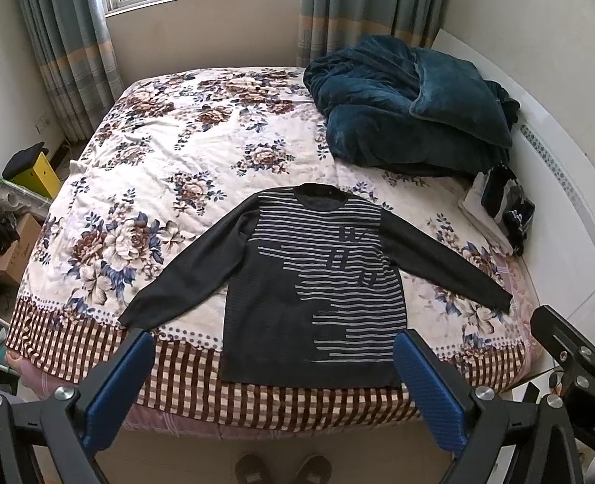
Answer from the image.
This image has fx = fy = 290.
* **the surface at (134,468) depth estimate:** 740 mm
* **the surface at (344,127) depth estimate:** 1024 mm
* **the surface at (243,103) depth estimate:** 1243 mm
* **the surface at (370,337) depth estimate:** 691 mm
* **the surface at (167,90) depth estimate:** 1330 mm
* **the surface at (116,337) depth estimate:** 609 mm
